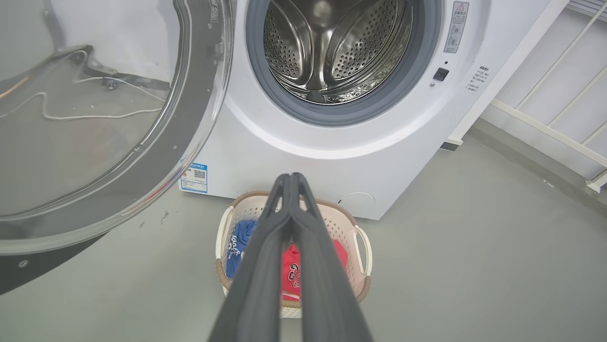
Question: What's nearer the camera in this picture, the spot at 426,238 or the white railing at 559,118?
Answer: The spot at 426,238, it seems.

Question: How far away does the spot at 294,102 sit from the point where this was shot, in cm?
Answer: The camera is 49.2 cm from the spot at 294,102.

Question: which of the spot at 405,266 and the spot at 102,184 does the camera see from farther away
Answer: It's the spot at 405,266.

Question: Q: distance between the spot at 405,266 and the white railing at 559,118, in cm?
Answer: About 160.1 cm apart.

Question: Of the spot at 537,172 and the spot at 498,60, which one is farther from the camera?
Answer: That's the spot at 537,172.

